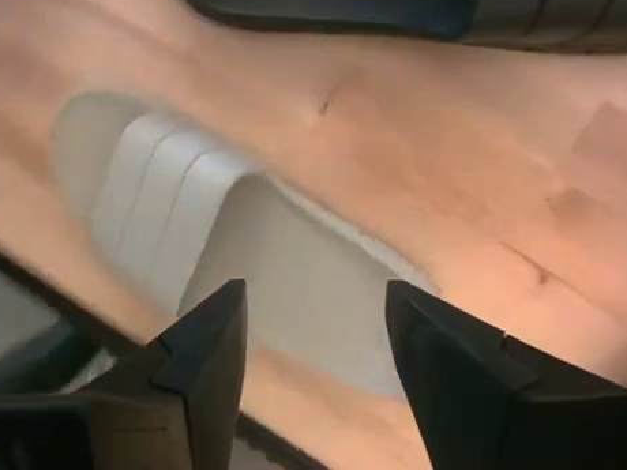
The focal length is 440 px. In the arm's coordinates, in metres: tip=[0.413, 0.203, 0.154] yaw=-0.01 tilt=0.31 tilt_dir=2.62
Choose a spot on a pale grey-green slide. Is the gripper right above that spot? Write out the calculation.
Pale grey-green slide: at (165, 203)
Going straight down, the gripper lands at: (379, 204)
Offset right in the picture ≈ -0.108 m
Offset up in the picture ≈ 0.003 m
Picture right, in the arm's axes = (cos(yaw), sin(yaw)) = (cos(-0.01), sin(-0.01)) = (1.000, -0.010)
Picture up, in the arm's axes = (-sin(yaw), cos(yaw)) = (0.010, 1.000)
Move = offset right * picture right + offset up * picture up = -0.108 * (1.000, -0.010) + 0.003 * (0.010, 1.000) = (-0.108, 0.004) m
New position = tip + move = (0.413, 0.203) + (-0.108, 0.004) = (0.305, 0.207) m
Distance to move = sqrt((-0.108)^2 + 0.004^2) = 0.108 m
Lined up (within 0.02 m)? 0.108 >= 0.02, so no
